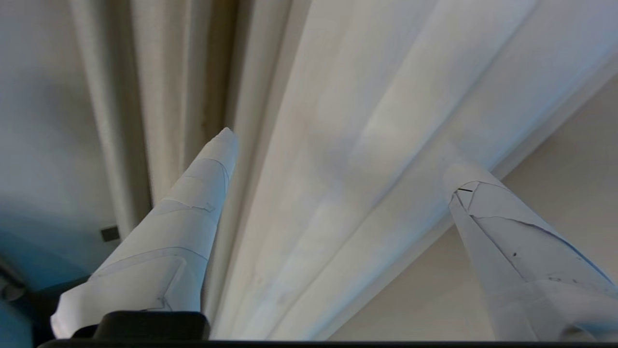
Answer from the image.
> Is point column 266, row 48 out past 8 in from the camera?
Yes
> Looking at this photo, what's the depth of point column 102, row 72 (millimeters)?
Roughly 411 mm
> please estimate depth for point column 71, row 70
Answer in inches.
Roughly 24.9 in
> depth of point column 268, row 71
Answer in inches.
Roughly 11.2 in
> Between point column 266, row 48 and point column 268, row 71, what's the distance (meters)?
Roughly 0.020 m
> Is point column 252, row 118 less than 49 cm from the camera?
Yes
